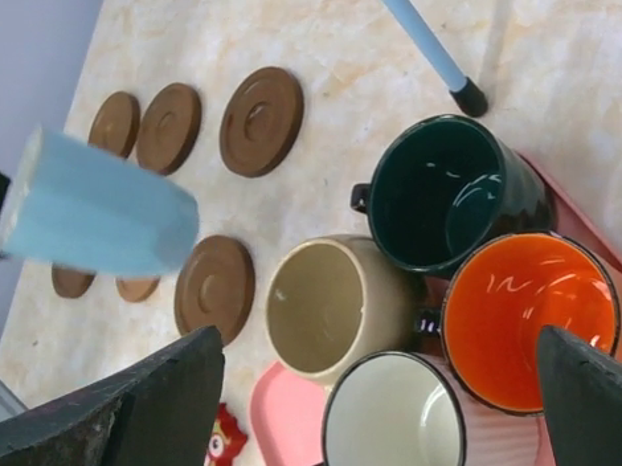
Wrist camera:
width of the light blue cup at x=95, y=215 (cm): 7
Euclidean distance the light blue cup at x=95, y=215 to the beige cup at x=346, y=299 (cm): 17
